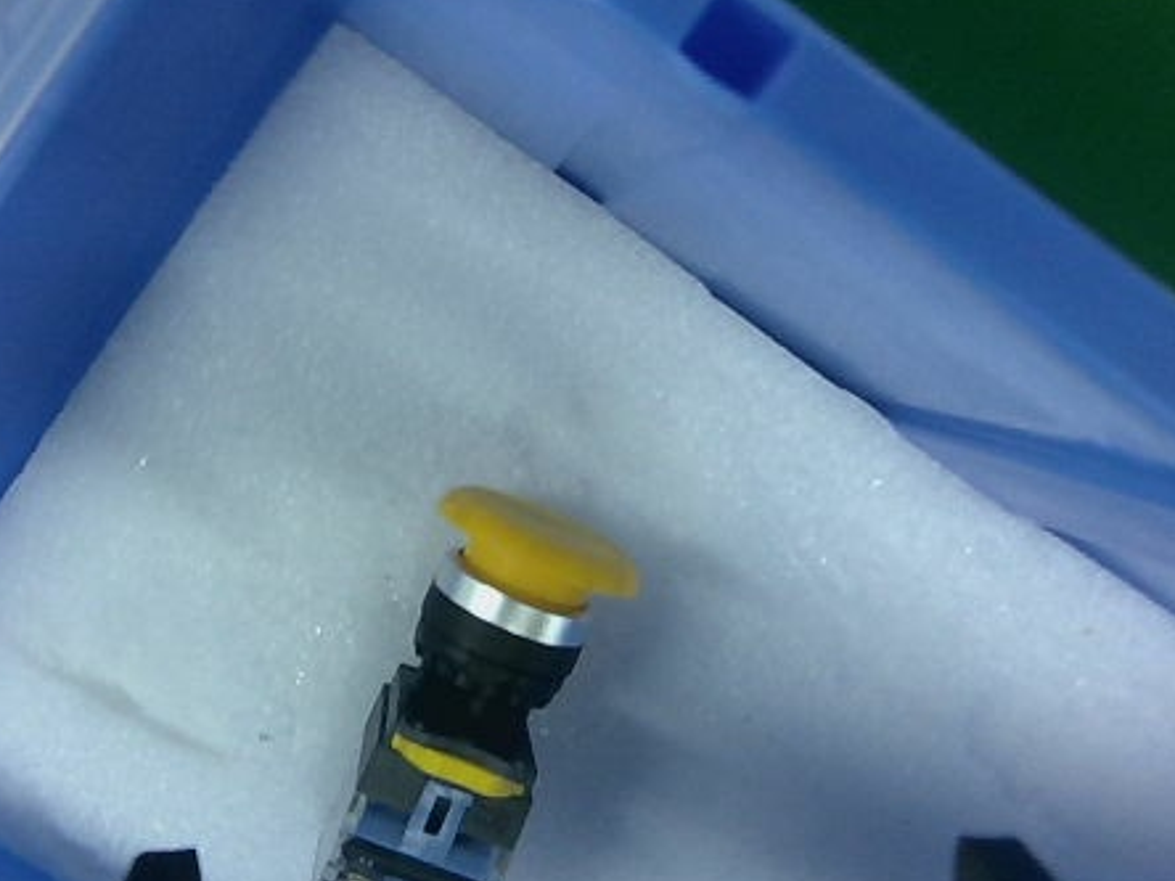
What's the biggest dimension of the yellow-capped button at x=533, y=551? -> 0.035 m
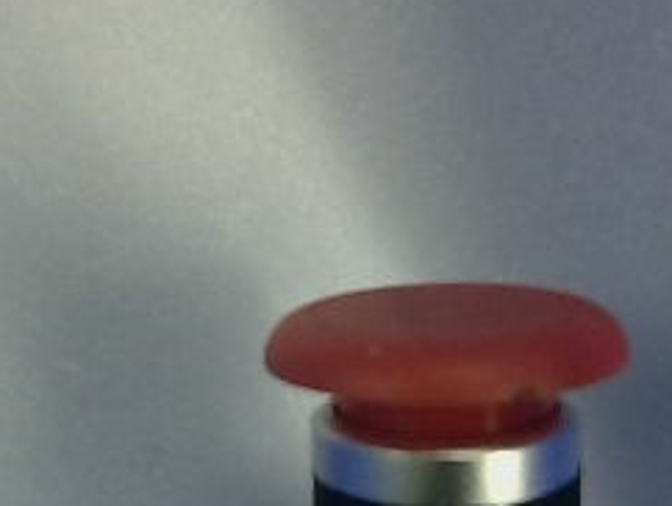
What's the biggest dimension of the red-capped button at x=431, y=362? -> 0.040 m
